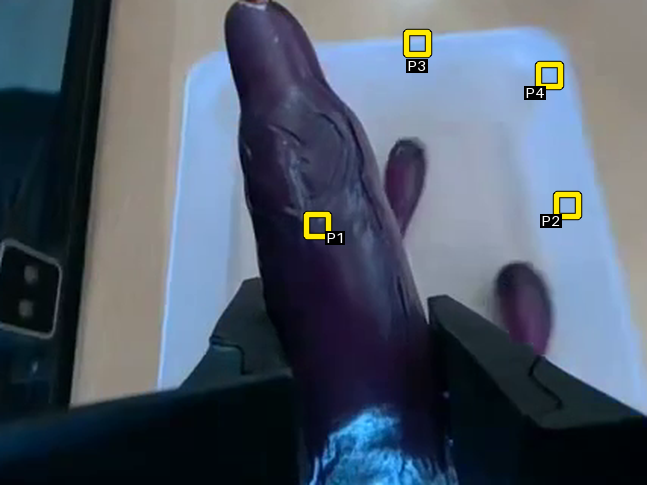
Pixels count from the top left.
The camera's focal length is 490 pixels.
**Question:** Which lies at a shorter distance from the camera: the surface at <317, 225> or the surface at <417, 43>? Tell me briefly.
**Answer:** Closer: the surface at <317, 225>

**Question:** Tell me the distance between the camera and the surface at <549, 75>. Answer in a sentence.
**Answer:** The depth is 251 mm.

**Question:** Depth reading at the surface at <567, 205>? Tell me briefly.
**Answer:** Depth: 275 mm.

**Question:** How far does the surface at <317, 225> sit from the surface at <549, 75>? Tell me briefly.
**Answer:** Somewhere around 223 mm.

